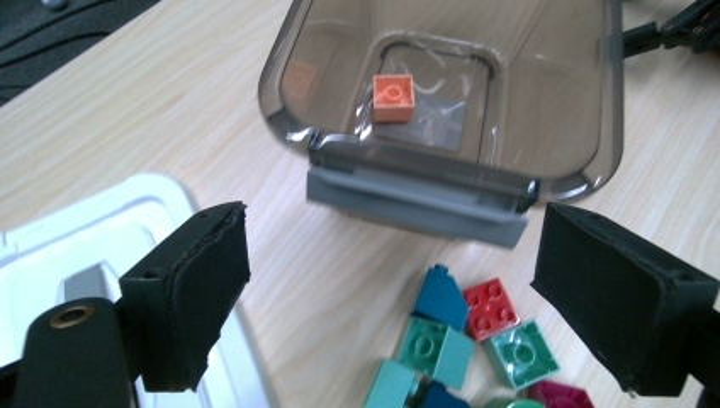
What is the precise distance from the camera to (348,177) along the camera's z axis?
0.501ft

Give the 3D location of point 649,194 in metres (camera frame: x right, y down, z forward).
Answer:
(0.230, -0.007, 0.290)

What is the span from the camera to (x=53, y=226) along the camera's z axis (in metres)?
0.273

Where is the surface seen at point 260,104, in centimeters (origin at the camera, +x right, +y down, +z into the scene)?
(-4.5, -4.5, 16.7)

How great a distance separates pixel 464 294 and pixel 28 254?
31.3cm

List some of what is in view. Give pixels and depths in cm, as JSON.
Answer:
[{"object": "orange brick", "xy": [394, 96], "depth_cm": 30.3}, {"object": "bricks", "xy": [462, 339], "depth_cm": 22.8}, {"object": "bin", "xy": [442, 101], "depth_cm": 32.4}]

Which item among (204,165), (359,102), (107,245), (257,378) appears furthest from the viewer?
(359,102)

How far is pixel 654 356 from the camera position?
65 millimetres

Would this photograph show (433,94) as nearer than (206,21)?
Yes

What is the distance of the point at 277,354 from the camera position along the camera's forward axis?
9.66 inches

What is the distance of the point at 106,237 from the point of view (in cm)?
27.2

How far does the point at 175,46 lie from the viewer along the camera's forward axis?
0.355 meters

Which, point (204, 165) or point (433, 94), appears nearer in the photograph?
point (204, 165)

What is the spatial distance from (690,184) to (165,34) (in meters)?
0.486

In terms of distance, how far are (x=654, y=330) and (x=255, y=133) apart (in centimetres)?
29.9

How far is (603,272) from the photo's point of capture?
75 millimetres

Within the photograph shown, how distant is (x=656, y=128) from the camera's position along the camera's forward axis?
1.033ft

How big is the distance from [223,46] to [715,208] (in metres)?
0.442
